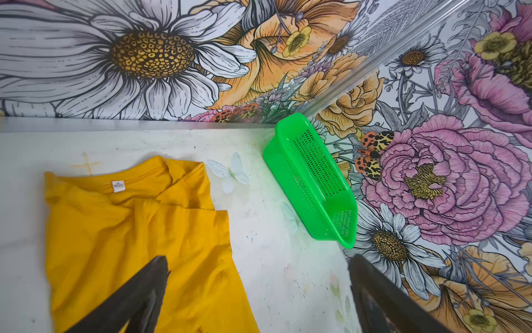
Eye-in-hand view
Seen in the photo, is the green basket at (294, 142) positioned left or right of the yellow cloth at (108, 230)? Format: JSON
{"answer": "right"}
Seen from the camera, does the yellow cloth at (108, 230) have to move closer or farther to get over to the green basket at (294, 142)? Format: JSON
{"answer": "farther"}
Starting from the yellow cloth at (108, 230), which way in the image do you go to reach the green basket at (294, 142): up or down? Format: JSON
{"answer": "up"}
